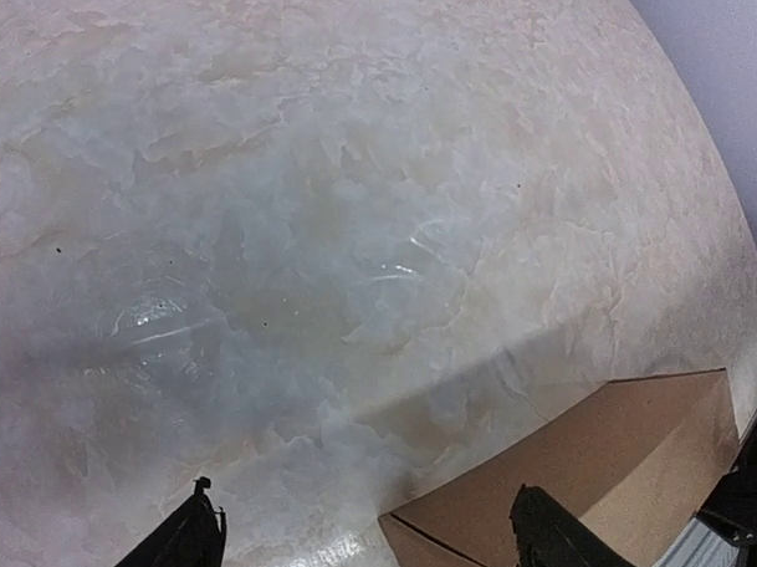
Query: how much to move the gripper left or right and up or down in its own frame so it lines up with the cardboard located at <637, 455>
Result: 4.5 inches to the right and 1.5 inches down
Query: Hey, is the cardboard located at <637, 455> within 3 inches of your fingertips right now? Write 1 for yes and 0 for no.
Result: 0
